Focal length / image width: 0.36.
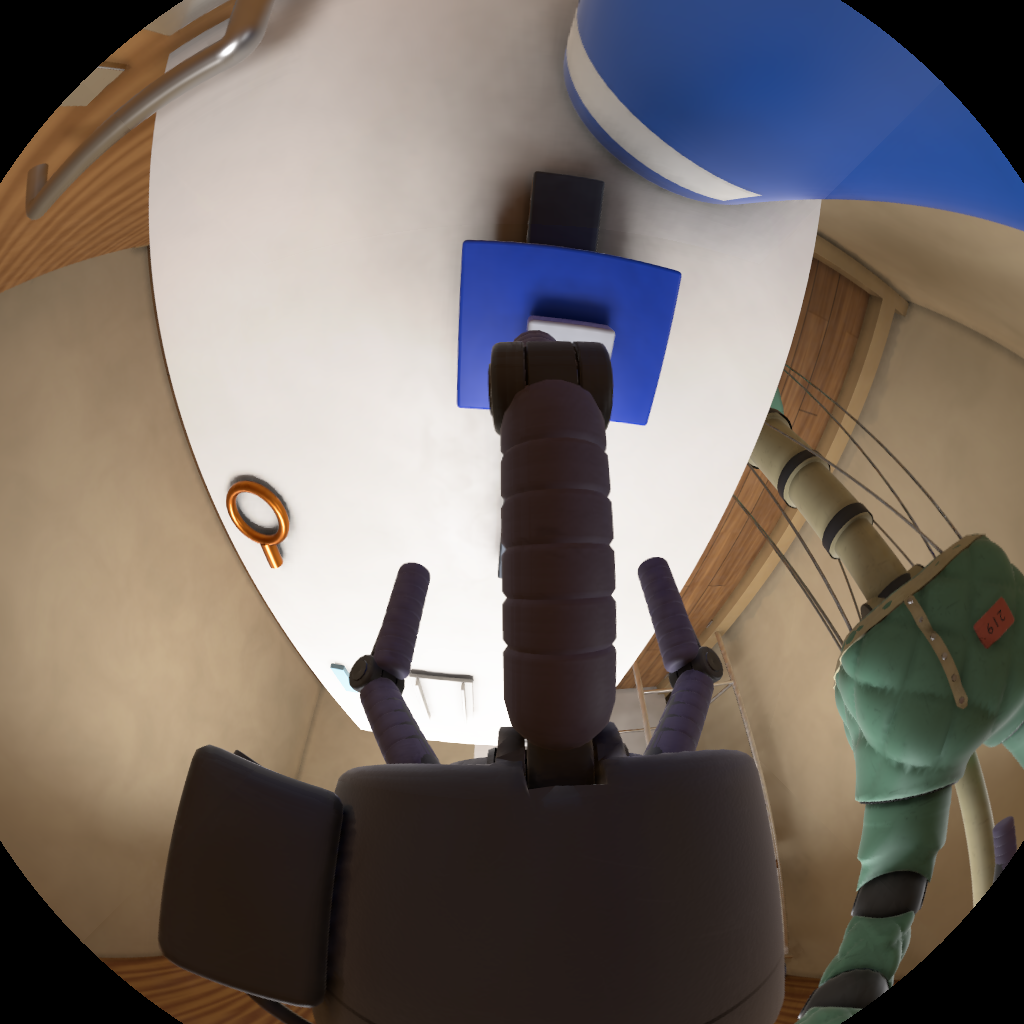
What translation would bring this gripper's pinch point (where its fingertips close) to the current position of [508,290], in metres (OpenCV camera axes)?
(-0.010, -0.094, 0.004)

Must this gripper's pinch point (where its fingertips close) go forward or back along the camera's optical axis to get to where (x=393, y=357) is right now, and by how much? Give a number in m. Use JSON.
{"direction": "forward", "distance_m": 0.103}

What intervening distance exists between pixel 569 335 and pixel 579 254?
37mm

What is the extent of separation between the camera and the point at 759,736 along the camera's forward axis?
5.138ft

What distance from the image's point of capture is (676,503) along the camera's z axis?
1.025 feet

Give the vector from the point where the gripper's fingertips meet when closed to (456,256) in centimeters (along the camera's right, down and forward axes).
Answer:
(-4.3, -16.2, 6.0)

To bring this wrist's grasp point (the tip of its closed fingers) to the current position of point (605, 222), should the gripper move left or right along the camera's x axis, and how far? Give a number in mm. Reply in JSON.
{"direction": "right", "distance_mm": 50}

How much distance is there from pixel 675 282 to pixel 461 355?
10.2 centimetres

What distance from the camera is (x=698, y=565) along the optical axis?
174.4cm

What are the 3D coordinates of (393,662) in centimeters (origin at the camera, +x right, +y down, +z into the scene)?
(-3.9, 5.0, 11.0)

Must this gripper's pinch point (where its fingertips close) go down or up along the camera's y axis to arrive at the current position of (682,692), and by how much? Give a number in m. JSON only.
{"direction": "down", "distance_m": 0.055}

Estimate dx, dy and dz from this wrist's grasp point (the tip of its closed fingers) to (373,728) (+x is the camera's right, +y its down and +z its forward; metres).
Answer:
(-0.049, 0.063, -0.041)

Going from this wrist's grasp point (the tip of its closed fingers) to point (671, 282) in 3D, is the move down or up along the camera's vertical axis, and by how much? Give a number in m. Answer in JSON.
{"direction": "up", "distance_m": 0.101}

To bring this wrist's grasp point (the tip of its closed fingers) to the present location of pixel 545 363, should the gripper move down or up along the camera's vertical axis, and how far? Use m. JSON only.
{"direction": "up", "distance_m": 0.020}

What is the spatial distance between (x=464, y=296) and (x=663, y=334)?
9.0cm

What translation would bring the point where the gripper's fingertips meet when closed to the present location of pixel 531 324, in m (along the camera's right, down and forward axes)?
(-0.001, -0.075, 0.001)

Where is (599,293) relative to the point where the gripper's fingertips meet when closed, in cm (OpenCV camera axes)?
(2.9, -9.4, 0.4)

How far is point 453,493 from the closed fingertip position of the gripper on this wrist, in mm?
188

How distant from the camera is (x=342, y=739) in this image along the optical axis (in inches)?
98.43

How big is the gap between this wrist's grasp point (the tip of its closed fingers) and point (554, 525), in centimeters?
9.2
